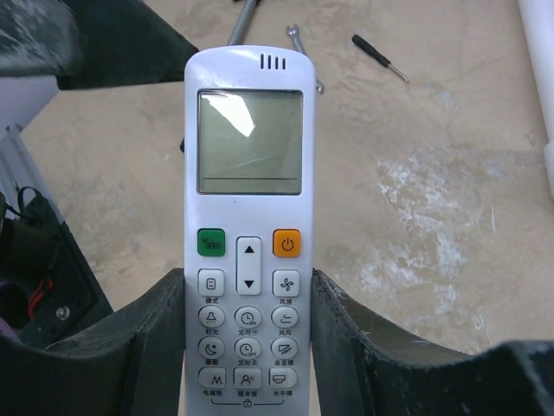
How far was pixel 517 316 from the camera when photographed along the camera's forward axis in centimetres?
24.3

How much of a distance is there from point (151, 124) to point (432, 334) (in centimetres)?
37.3

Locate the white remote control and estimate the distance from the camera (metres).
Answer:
(248,217), 0.128 metres

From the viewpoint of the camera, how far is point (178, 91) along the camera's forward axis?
1.493 ft

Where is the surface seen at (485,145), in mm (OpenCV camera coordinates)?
(158, -48, 294)

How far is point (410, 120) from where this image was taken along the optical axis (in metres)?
0.325

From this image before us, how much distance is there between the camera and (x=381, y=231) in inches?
11.67

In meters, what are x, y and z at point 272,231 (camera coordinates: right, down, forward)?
(-0.002, 0.008, 0.129)

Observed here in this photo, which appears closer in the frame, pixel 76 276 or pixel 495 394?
pixel 495 394

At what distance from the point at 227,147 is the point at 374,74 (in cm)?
27.5

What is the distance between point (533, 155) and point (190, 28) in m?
0.425

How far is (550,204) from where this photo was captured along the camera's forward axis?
0.262m

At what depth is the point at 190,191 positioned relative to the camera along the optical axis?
0.419 ft

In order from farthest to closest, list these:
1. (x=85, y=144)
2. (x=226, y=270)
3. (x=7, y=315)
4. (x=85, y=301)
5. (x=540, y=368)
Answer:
(x=85, y=144)
(x=7, y=315)
(x=85, y=301)
(x=226, y=270)
(x=540, y=368)

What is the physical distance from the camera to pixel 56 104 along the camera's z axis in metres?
0.557

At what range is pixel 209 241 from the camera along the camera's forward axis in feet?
0.417

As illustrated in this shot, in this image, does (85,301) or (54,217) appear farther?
(54,217)

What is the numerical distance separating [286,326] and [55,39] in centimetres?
10.7
